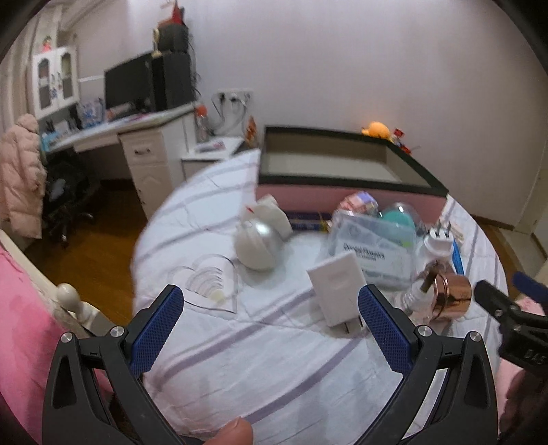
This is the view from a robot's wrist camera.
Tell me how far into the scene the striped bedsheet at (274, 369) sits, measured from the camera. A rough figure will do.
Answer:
12 centimetres
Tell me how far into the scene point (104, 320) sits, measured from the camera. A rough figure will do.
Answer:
39 centimetres
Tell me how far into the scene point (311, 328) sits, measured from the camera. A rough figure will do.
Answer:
15 centimetres
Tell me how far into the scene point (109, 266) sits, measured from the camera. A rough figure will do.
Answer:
104 centimetres
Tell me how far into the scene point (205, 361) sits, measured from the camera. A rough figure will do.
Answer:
12 centimetres
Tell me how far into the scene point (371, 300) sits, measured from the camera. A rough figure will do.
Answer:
9 centimetres
